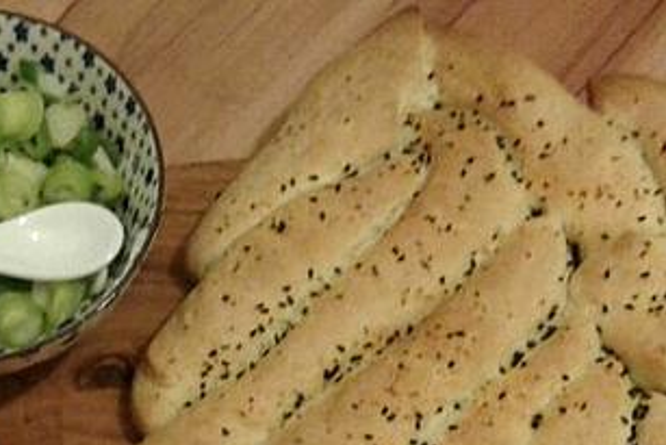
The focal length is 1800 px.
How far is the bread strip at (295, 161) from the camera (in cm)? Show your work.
Edge pixels: (191, 273), (431, 33)
Actual size ≈ 10.6 cm
Apparent size = √((431 − 191)² + (273 − 33)²) = 339 px
Depth = focal length × actual size / apparent size = 1800 × 10.6 / 339 = 56.3 cm
